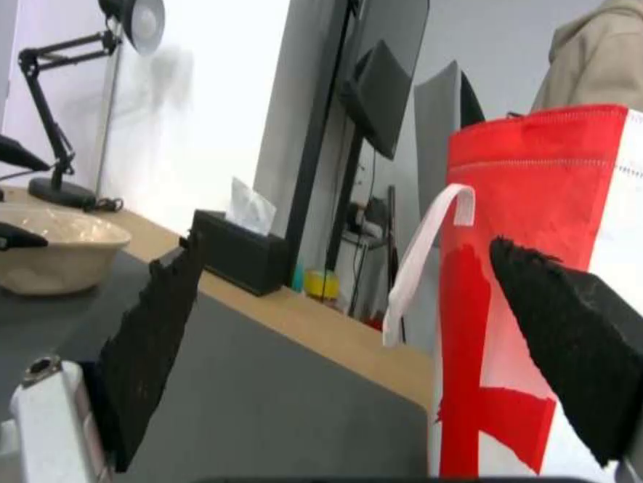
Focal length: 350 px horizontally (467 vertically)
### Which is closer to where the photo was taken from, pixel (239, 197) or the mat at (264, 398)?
The mat at (264, 398) is closer to the camera.

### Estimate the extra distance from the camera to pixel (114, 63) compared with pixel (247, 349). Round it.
Around 21 in deeper.

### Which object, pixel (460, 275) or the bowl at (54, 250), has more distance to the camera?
The bowl at (54, 250) is farther.

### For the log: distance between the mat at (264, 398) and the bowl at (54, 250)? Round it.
Estimated: 12 in.

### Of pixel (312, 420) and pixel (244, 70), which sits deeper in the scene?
The more distant is pixel (244, 70).

